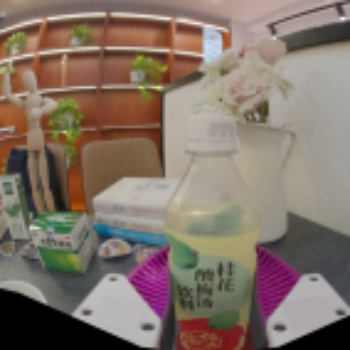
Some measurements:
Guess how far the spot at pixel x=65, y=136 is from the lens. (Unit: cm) 200.0
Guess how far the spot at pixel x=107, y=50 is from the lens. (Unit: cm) 196.6
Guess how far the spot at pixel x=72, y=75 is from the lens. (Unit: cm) 194.8
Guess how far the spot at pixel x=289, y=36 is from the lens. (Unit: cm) 34.0
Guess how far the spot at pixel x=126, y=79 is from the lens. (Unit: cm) 217.8
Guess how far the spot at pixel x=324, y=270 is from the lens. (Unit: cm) 23.6
